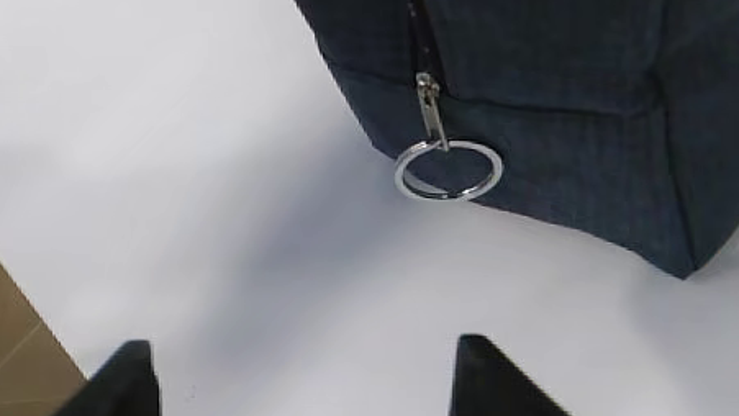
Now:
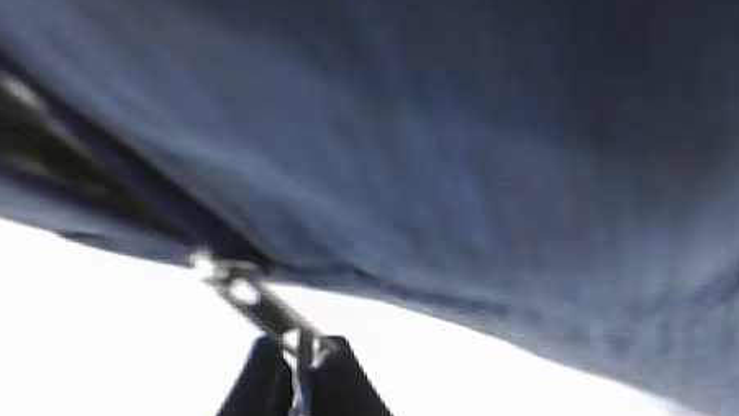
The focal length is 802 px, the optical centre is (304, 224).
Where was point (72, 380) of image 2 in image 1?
[222, 292]
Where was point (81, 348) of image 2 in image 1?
[228, 270]
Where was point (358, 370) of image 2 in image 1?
on the gripper
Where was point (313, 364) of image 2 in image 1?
on the gripper
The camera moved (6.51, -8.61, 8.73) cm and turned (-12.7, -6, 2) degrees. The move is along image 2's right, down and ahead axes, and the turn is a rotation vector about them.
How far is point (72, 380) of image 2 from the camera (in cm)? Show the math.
Match in image 1: (222, 292)
Lens distortion: small
Without the rotation = (222, 292) rotated by (12.7, 6, -2) degrees = (306, 115)
Parallax in y = 115 - 380 = -265 px
Pixels from centre = 115 - 224 = -109 px
Depth = (focal length * move down - pixels from centre * move ahead) / parallax = (802 * (-8.61) - (-109) * 8.73) / (-265) = (-6905.22 - (-951.57)) / (-265) = -5953.65 / (-265) = 22.5 cm
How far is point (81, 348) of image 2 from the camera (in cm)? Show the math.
Match in image 1: (228, 270)
Lens distortion: small
Without the rotation = (228, 270) rotated by (12.7, 6, -2) degrees = (311, 92)
Parallax in y = 92 - 348 = -256 px
Pixels from centre = 92 - 224 = -132 px
Depth = (focal length * move down - pixels from centre * move ahead) / parallax = (802 * (-8.61) - (-132) * 8.73) / (-256) = (-6905.22 - (-1152.36)) / (-256) = -5752.86 / (-256) = 22.5 cm
